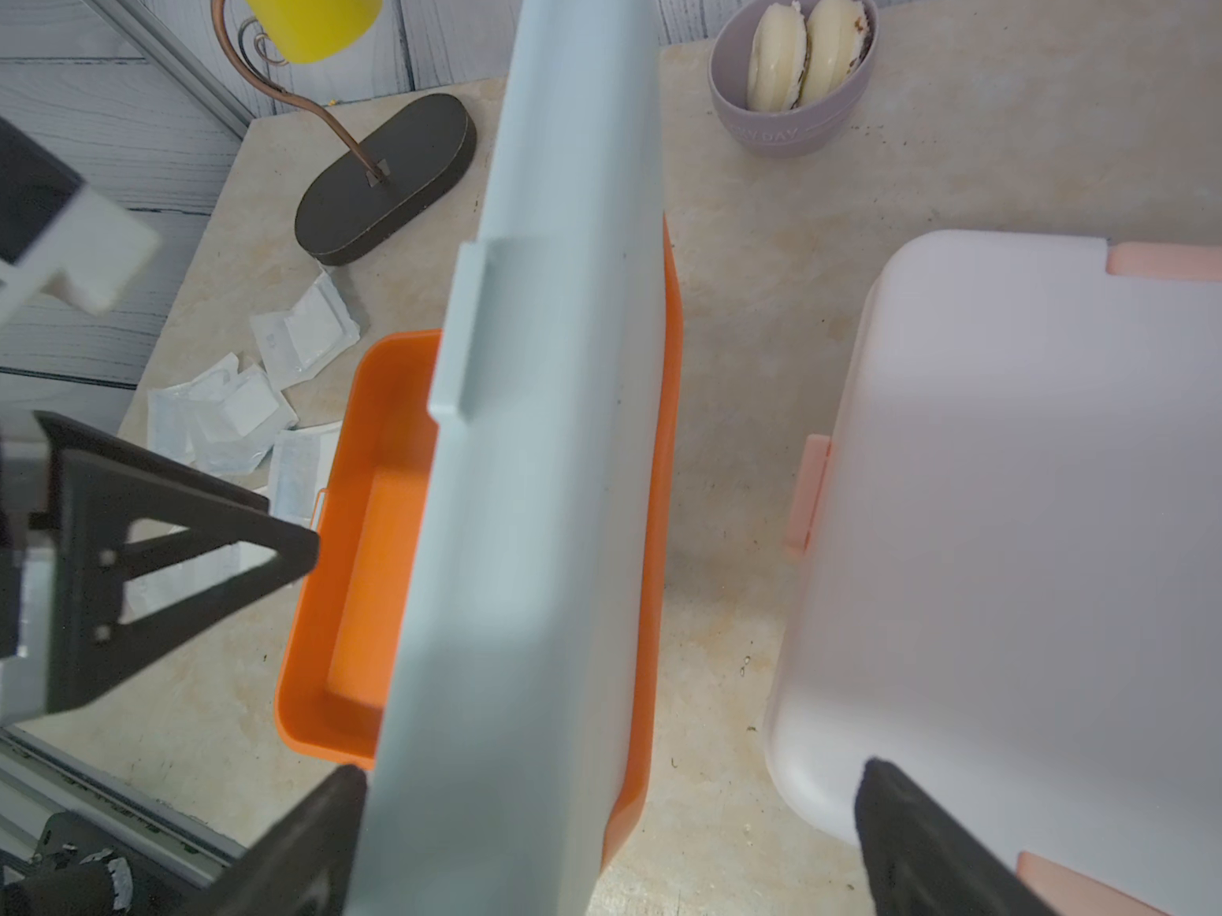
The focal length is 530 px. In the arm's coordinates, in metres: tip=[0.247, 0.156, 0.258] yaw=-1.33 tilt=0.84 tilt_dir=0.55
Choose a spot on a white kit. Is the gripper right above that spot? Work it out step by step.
White kit: pixel (1057, 502)
Going straight down, the gripper lands at: (750, 697)
Offset right in the image ≈ 0.111 m
Offset up in the image ≈ 0.062 m
Image right, in the arm's axes = (cos(yaw), sin(yaw)) = (cos(-1.33), sin(-1.33)) = (0.238, -0.971)
Image up, in the arm's axes = (-sin(yaw), cos(yaw)) = (0.971, 0.238)
Move = offset right × image right + offset up × image up = 0.111 × (0.238, -0.971) + 0.062 × (0.971, 0.238) = (0.087, -0.093) m
Target = tip + move = (0.247, 0.156) + (0.087, -0.093) = (0.334, 0.063) m
Length of the move = √(0.087² + (-0.093)²) = 0.127 m
Lined up (within 0.02 m)? 0.127 ≥ 0.02, so no
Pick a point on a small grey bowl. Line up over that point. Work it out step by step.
Small grey bowl: pixel (778, 133)
Going straight down, the gripper lands at: (750, 697)
Offset right in the image ≈ 0.047 m
Offset up in the image ≈ 0.347 m
Image right, in the arm's axes = (cos(yaw), sin(yaw)) = (cos(-1.33), sin(-1.33)) = (0.238, -0.971)
Image up, in the arm's axes = (-sin(yaw), cos(yaw)) = (0.971, 0.238)
Move = offset right × image right + offset up × image up = 0.047 × (0.238, -0.971) + 0.347 × (0.971, 0.238) = (0.348, 0.037) m
Target = tip + move = (0.247, 0.156) + (0.348, 0.037) = (0.595, 0.193) m
Length of the move = √(0.348² + 0.037²) = 0.350 m
Lined up to begin with (within 0.02 m)? 0.350 ≥ 0.02, so no
